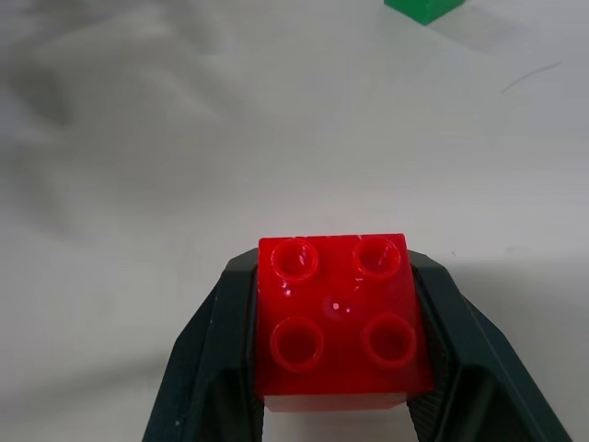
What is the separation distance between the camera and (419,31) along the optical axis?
20.2cm

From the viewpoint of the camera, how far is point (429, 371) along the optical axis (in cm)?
6.5

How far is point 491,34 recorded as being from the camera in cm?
19.7

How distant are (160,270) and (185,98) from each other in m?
0.093

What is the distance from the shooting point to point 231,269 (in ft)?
0.257

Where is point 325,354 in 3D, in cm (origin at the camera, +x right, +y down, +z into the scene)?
(0.7, 2.5, 6.6)

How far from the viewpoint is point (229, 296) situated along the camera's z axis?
0.071m

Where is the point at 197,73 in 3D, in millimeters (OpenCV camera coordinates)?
(-47, -76, 191)

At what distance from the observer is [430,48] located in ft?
0.636

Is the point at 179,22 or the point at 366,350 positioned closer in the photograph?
the point at 366,350

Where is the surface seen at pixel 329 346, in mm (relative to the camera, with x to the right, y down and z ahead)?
(7, 23, 66)

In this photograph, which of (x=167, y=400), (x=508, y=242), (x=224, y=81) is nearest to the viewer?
(x=167, y=400)

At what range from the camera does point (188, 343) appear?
0.210 feet

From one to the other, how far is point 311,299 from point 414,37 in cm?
18.5

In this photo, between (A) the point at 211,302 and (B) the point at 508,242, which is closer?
(A) the point at 211,302

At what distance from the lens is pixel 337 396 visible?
0.065 m

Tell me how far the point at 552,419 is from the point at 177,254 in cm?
11.6

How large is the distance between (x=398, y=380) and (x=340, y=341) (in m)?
0.012

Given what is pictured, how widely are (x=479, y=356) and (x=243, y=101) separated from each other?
15.3 cm

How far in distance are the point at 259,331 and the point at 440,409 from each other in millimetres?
35

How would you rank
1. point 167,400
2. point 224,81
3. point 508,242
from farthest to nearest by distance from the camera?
point 224,81 > point 508,242 > point 167,400

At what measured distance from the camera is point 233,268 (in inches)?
3.10
